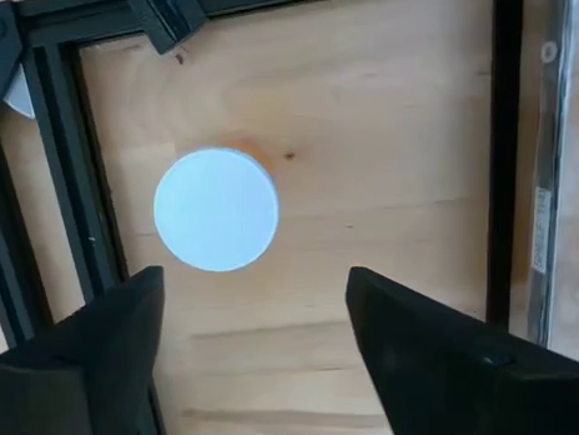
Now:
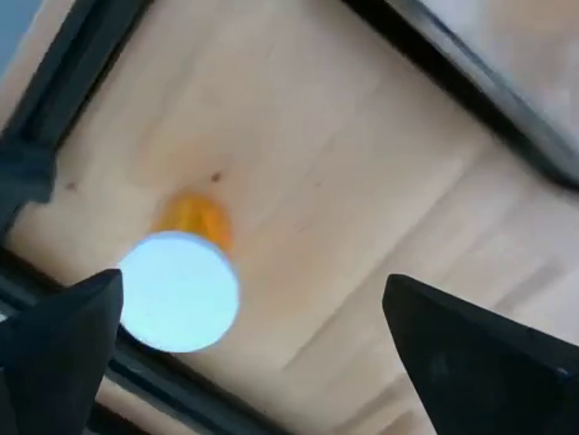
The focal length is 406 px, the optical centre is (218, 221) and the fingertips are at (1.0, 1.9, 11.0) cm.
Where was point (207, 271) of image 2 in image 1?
[253, 214]
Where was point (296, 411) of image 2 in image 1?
[168, 374]
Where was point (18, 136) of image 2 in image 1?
out of view
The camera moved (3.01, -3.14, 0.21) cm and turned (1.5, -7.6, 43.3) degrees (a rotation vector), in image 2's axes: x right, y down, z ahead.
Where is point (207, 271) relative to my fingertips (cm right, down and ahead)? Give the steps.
Match in image 1: (253, 214)
Lens distortion: small
Corrected for the turn = (253, 214) rotated by (-1.5, 7.6, -43.3) degrees = (292, 181)
Shift in y = 181 - 271 = -90 px
Pixels from centre = 181 - 221 = -40 px
Depth = (focal length * move down - pixels from centre * move ahead) / shift = (406 * (-3.14) - (-40) * 0.21) / (-90) = (-1274.84 - (-8.4)) / (-90) = -1266.44 / (-90) = 14.1 cm
Right of the camera = (x - centre x) * depth / focal length = (207 - 218) * 14.1 / 406 = -0.4 cm
Down from the camera = (y - centre y) * depth / focal length = (271 - 221) * 14.1 / 406 = 1.7 cm
Offset = (right, down, depth) - fingertips = (-0.4, 1.7, 14.1) - (1.0, 1.9, 11.0) = (-1.4, -0.2, 3.1) cm
Would closing now pinch that exact spot? no
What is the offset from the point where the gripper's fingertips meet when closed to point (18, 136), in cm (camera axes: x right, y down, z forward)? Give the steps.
Match in image 1: out of view, so can't triangulate
Depth: about 17.1 cm
Right of the camera = (x - centre x) * depth / focal length = (18 - 218) * 17.1 / 406 = -8.4 cm
Down from the camera = (y - centre y) * depth / focal length = (136 - 221) * 17.1 / 406 = -3.6 cm
Offset = (right, down, depth) - fingertips = (-8.4, -3.6, 17.1) - (1.0, 1.9, 11.0) = (-9.4, -5.5, 6.1) cm
Would closing now pinch that exact spot? no
